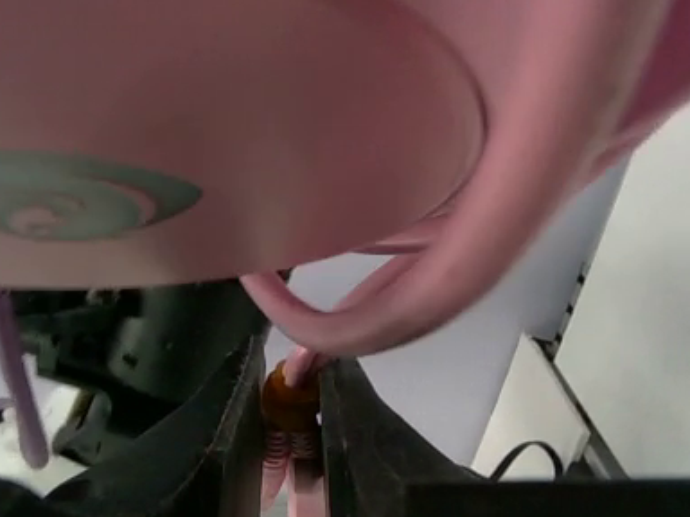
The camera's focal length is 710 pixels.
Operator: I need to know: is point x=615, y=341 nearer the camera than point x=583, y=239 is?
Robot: yes
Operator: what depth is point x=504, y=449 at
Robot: 66.1 cm
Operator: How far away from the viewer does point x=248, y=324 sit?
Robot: 24.2 cm
